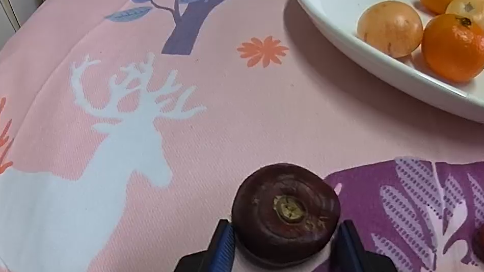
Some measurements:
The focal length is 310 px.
- To grasp the dark round fruit at (x=285, y=211), what opening width is needed (mm)? Use a full sentence.
- A grasp on the dark round fruit at (x=285, y=211) requires a jaw opening of about 40mm.
